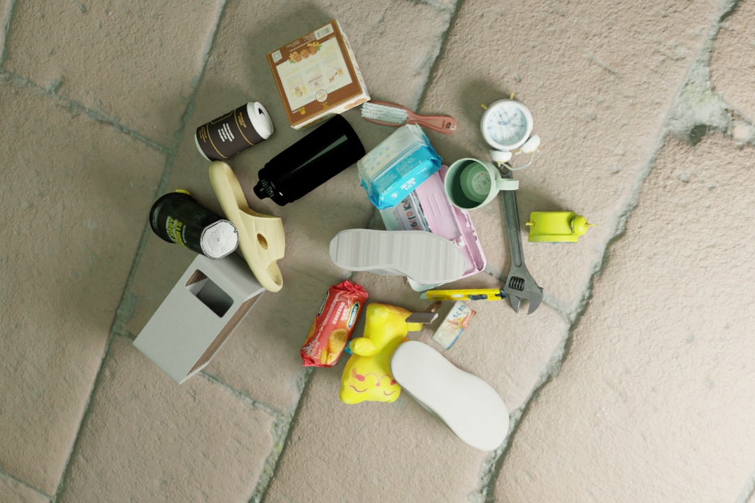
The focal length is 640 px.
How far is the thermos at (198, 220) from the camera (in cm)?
114.8
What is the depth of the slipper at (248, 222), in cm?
116.1
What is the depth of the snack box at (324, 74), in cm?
111.6
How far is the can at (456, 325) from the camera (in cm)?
113.7
